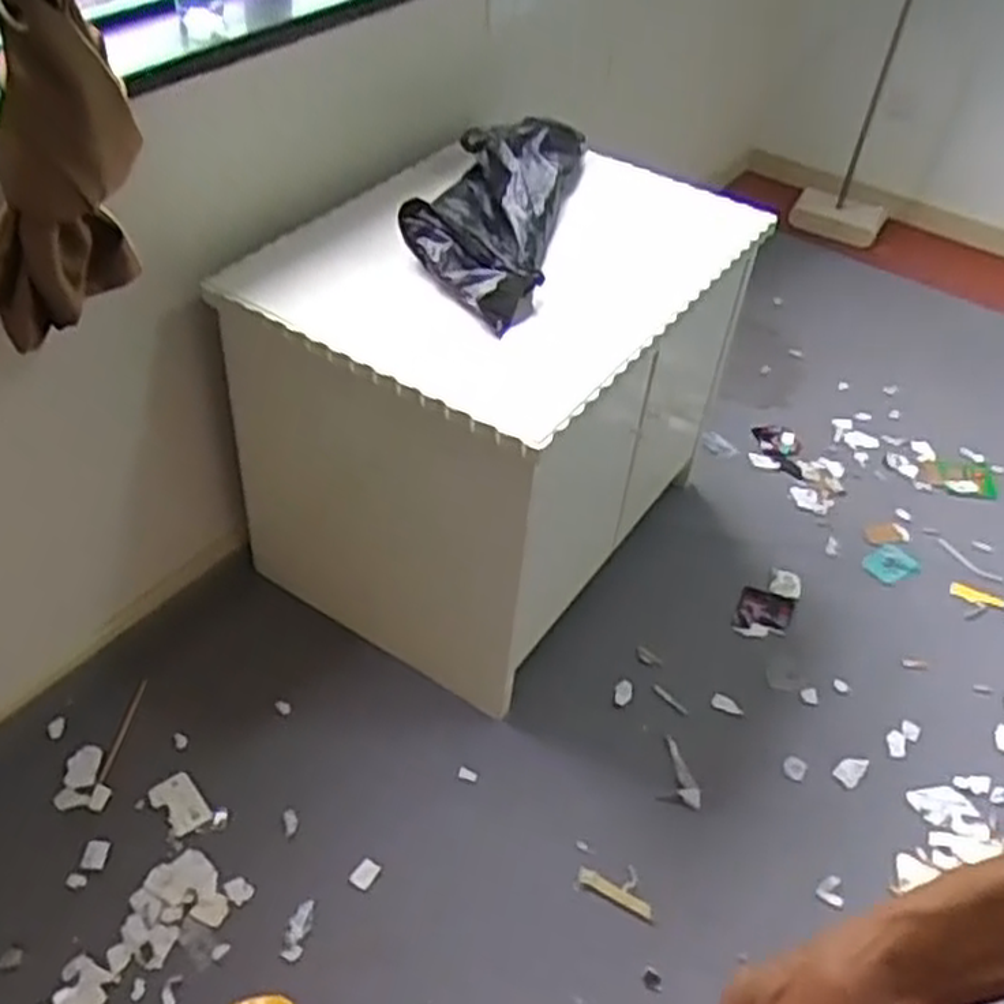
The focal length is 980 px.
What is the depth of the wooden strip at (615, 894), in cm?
143.1
